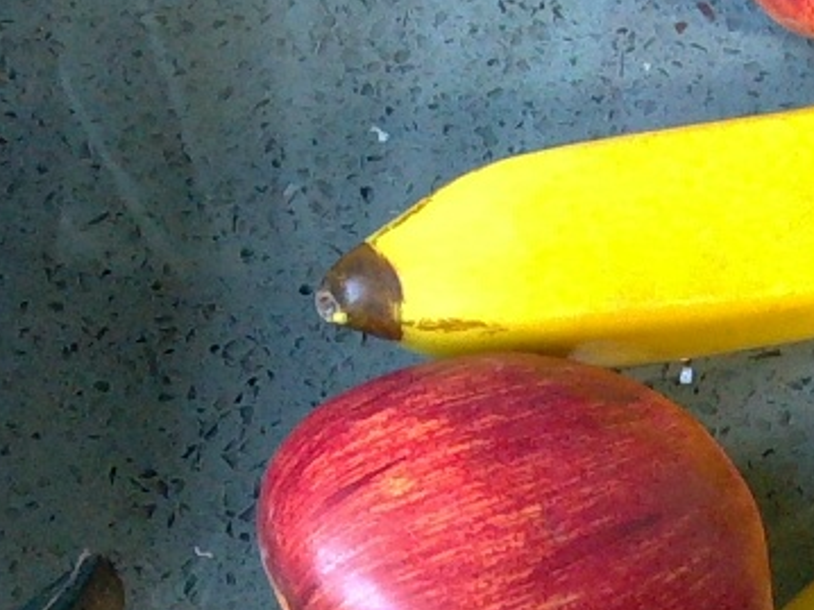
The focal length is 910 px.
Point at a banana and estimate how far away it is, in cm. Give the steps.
Location: (774, 227)
Opposite edges: (710, 123), (756, 345)
Span in pixels = sqrt((756 - 710)**2 + (345 - 123)**2) = 227 px
Physical span ~ 3.7 cm
Distance = focal length * physical span / span in pixels = 910 * 3.7 / 227 = 14.8 cm
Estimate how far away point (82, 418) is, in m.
0.166
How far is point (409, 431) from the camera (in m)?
0.107
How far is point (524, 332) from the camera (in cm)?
13.2
